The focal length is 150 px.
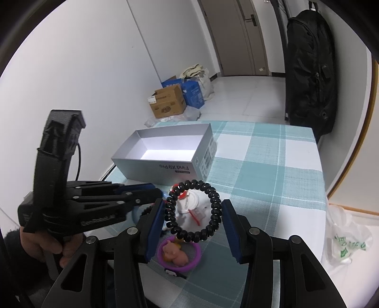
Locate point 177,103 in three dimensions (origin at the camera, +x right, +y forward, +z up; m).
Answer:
(-0.121, 1.101, 0.496)

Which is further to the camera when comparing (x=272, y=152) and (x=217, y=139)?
(x=217, y=139)

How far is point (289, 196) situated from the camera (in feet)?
0.556

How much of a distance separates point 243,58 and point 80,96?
2.315 meters

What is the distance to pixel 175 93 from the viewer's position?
105.5 cm

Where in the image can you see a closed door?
(236, 36)

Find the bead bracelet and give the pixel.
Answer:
[194, 210]

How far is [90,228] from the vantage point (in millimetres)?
91

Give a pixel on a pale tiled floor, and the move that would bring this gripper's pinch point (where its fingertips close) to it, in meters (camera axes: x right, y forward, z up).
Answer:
[239,94], offset (0.533, 1.346, 0.835)

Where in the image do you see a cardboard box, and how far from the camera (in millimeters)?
[167, 102], 1103 millimeters

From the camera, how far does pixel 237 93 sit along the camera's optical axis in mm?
1507

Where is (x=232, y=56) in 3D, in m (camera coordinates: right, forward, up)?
(0.667, 1.862, 1.790)

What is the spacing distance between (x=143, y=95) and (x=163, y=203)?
128.1 cm

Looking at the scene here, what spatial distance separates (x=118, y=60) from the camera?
827 mm

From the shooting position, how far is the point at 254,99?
1309 mm

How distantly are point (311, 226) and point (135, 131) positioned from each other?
0.373 metres

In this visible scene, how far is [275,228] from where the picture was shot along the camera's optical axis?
14.7 centimetres

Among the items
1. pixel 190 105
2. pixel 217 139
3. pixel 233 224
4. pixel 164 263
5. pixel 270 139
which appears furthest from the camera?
pixel 190 105

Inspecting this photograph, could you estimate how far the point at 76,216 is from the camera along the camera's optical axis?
8.3 centimetres

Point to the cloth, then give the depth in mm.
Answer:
[272,165], 215 mm

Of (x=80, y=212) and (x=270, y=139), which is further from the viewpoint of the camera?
(x=270, y=139)

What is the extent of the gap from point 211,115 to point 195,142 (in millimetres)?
1080

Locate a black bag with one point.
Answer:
(310, 70)
